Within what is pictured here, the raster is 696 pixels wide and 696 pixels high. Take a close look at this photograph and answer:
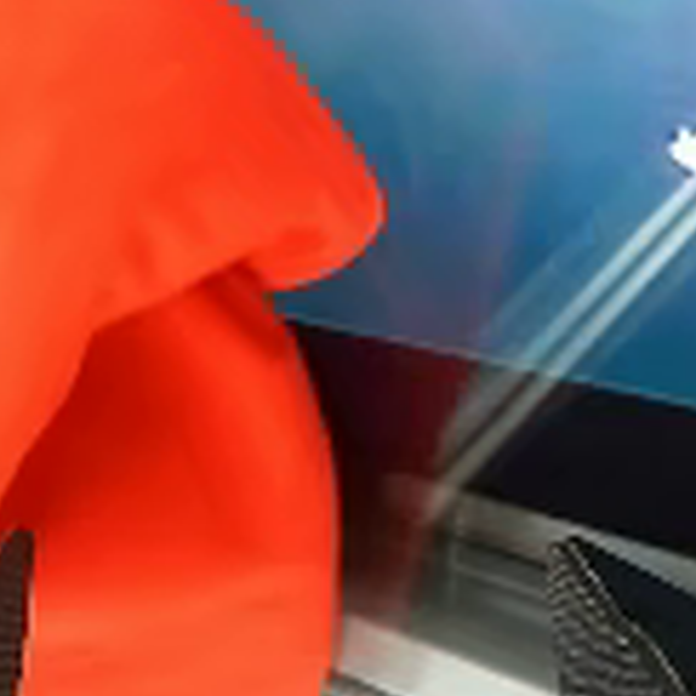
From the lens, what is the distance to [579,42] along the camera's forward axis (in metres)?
0.17

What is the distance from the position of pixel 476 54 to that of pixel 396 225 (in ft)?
0.11

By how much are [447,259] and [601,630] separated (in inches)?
2.65

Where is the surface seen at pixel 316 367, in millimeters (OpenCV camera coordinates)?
(-6, 4, 235)

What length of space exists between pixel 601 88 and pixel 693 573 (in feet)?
0.27

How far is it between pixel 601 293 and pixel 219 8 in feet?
0.23

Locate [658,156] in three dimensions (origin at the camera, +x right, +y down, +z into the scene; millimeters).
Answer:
(39, -24, 172)

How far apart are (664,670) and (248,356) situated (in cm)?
10.2

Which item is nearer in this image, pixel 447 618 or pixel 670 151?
pixel 670 151

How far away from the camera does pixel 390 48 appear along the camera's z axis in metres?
0.18

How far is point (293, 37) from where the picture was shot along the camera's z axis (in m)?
0.19

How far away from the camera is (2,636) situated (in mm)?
151

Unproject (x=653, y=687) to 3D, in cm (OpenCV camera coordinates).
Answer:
(3.4, 3.8, 14.9)

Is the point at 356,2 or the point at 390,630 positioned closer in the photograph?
the point at 356,2

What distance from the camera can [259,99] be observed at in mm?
202

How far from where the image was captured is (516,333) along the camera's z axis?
204 millimetres

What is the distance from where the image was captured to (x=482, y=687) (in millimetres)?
265

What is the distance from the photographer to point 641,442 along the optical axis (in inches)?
7.98

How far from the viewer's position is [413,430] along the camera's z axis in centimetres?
23.1

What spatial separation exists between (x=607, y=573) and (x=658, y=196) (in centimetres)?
4.9

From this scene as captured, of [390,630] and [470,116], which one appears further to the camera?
[390,630]
